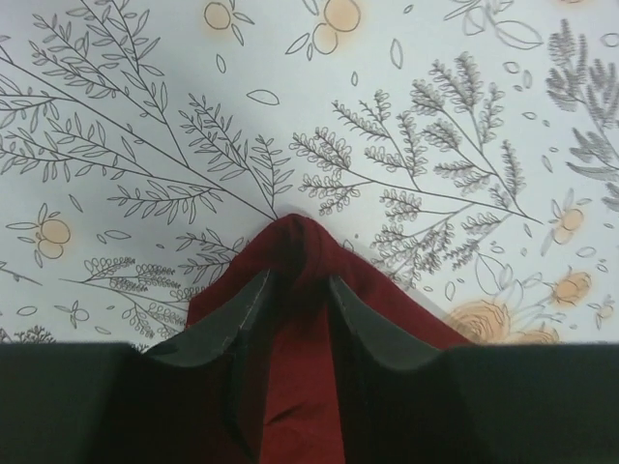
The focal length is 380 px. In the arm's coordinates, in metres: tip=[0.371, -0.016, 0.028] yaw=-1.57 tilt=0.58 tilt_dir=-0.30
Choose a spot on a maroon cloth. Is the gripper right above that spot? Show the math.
Maroon cloth: at (293, 246)
Spot straight below the gripper: (298, 281)
Gap right in the picture ≈ -0.001 m
Gap up in the picture ≈ 0.013 m
Picture right, in the arm's axes = (cos(yaw), sin(yaw)) = (cos(-1.57), sin(-1.57)) = (0.001, -1.000)
Picture up, in the arm's axes = (-sin(yaw), cos(yaw)) = (1.000, 0.001)
Move = gap right * picture right + gap up * picture up = -0.001 * (0.001, -1.000) + 0.013 * (1.000, 0.001) = (0.013, 0.001) m
Goal = tip + move = (0.371, -0.016) + (0.013, 0.001) = (0.384, -0.015) m
Distance to move = sqrt(0.013^2 + 0.001^2) = 0.013 m
Lined up (within 0.02 m)? 0.013 < 0.02, so yes
